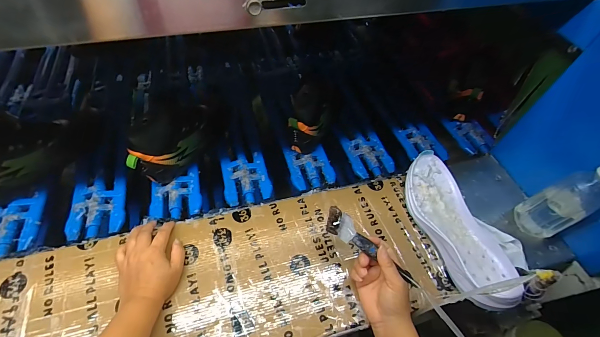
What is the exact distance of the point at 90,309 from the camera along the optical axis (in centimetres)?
41.6

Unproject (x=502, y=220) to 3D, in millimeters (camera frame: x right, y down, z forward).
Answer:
(395, 101, 564)

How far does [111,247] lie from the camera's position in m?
0.467

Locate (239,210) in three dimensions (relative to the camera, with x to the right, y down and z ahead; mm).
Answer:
(-108, 75, 520)

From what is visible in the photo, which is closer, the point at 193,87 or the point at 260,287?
the point at 260,287

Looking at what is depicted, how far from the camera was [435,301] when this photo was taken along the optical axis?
417 mm

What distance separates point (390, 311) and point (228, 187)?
0.369 meters

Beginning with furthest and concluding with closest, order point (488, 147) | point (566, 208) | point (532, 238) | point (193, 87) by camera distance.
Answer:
point (193, 87)
point (488, 147)
point (532, 238)
point (566, 208)

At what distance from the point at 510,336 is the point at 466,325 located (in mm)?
95

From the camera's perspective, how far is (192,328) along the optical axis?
1.346 feet

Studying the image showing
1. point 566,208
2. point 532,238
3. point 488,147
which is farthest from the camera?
point 488,147

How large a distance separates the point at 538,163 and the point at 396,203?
0.271 meters

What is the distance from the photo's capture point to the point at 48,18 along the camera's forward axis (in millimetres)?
255

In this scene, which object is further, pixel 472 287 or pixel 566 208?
pixel 566 208

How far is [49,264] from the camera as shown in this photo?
445mm

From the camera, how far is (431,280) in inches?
18.74

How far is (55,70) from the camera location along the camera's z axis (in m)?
0.772

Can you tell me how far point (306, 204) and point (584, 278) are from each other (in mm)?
526

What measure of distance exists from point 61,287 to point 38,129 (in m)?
0.303

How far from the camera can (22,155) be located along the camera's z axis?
1.720 feet

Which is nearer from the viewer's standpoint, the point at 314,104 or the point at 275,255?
the point at 275,255

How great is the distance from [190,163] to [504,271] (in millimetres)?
595

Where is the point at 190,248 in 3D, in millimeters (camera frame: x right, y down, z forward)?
(-178, 131, 473)
